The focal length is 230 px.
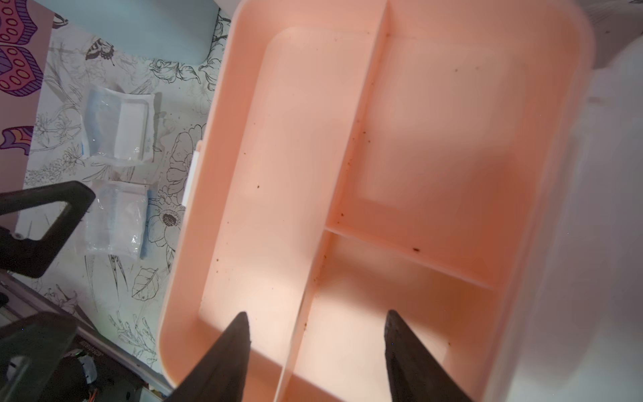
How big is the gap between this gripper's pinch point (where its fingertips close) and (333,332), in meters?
0.041

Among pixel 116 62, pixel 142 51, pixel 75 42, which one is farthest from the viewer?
pixel 75 42

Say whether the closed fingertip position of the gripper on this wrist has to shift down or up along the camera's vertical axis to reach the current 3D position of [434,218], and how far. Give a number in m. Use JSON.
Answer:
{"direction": "up", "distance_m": 0.041}

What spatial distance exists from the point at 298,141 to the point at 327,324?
9.9 cm

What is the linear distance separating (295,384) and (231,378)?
0.238 ft

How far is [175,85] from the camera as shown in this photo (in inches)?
11.84

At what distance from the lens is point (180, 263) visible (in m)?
0.130

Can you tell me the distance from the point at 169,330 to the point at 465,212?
6.86 inches

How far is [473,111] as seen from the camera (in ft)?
0.339

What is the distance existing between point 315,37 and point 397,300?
13.9 centimetres

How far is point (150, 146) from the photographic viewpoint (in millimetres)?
308

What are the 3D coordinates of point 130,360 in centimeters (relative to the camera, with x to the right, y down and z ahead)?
(-25.7, 21.3, 31.5)

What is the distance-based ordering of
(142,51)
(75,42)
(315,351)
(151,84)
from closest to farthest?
(315,351)
(142,51)
(151,84)
(75,42)

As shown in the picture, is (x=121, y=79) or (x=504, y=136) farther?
(x=121, y=79)

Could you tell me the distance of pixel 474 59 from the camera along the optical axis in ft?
0.339

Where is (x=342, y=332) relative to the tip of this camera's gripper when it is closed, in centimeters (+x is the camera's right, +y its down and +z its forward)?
(1.4, 2.0, 3.2)

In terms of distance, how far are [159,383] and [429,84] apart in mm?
428

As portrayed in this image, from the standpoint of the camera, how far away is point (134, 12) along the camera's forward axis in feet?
0.690

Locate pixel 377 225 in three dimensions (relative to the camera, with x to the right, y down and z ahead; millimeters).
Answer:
(33, 14, 120)

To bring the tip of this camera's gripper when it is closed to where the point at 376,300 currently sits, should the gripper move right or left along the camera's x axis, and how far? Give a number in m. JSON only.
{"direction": "right", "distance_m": 0.032}

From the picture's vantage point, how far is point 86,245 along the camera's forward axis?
0.342m

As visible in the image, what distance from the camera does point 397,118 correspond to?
116mm

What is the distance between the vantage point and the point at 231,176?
141mm

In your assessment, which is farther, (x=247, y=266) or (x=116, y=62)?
(x=116, y=62)

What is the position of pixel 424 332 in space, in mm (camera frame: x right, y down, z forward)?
(55, 63, 113)

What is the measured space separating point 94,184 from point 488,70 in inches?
17.56

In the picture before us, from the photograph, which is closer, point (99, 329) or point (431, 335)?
point (431, 335)
